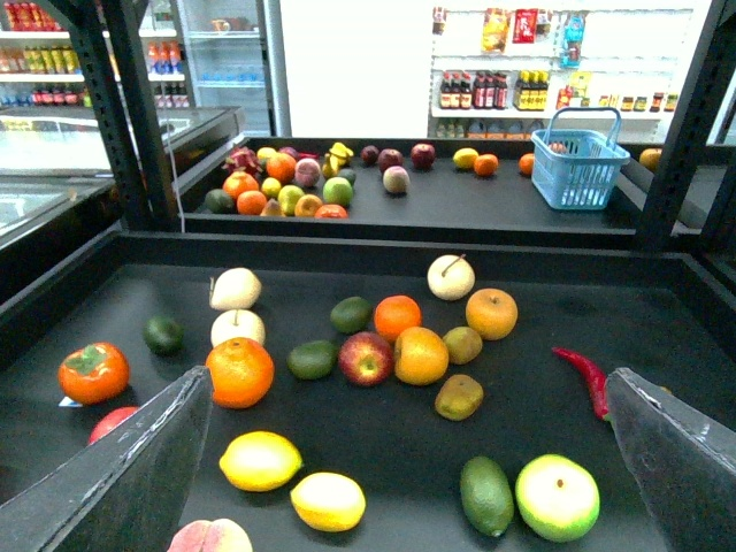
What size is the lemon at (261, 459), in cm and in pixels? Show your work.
Real size: about 7.7 cm
Edge pixels: (235, 485), (284, 437)
Size in pixels = sqrt((284 - 235)^2 + (485 - 437)^2) = 69 px
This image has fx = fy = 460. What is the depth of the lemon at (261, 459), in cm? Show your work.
Distance = focal length * real size / size in pixels = 460 * 7.7 / 69 = 51.3 cm
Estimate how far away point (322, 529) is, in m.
0.503
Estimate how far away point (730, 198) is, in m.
0.890
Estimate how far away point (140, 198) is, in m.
0.987
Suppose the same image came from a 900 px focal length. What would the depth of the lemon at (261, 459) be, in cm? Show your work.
Distance = focal length * real size / size in pixels = 900 * 7.7 / 69 = 100.4 cm
